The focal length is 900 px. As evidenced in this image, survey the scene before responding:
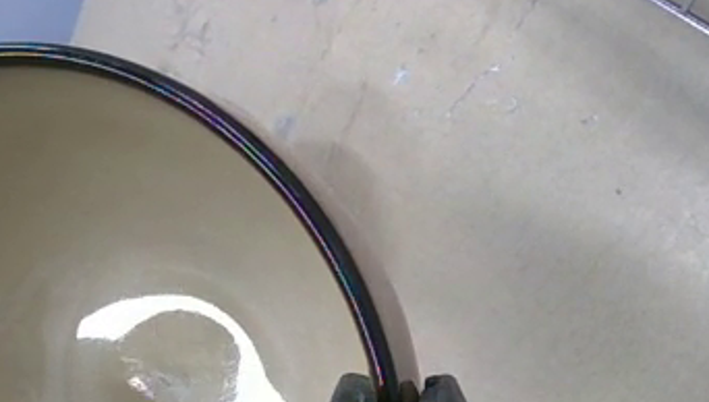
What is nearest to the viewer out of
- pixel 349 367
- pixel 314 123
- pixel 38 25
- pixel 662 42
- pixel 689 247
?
pixel 349 367

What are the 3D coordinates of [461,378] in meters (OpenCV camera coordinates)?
(0.039, 0.065, 0.321)

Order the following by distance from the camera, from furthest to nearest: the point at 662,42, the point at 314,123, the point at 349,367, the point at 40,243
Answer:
1. the point at 314,123
2. the point at 662,42
3. the point at 40,243
4. the point at 349,367

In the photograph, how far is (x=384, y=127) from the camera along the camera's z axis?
392 millimetres

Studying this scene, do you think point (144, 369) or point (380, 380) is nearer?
point (380, 380)

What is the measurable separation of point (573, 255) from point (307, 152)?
0.560ft

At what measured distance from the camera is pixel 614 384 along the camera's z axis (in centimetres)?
27.1

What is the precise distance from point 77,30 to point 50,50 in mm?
598

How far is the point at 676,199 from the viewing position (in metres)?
0.270

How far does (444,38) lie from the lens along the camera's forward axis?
0.373 meters

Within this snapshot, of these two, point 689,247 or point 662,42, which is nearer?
point 689,247

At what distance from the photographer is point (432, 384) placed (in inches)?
5.25

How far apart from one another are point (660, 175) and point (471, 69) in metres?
0.103

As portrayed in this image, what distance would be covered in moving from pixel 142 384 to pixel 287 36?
0.312 meters

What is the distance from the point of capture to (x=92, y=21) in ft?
2.270

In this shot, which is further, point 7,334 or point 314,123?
point 314,123

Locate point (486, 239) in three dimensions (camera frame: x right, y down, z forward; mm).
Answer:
(48, 14, 328)

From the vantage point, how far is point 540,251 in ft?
1.008

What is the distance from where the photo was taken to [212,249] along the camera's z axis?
0.557 ft

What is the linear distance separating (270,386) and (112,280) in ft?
0.124

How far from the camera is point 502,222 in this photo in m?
0.324

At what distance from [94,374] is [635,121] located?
0.617 ft

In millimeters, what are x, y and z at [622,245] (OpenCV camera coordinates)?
(85, 14, 281)
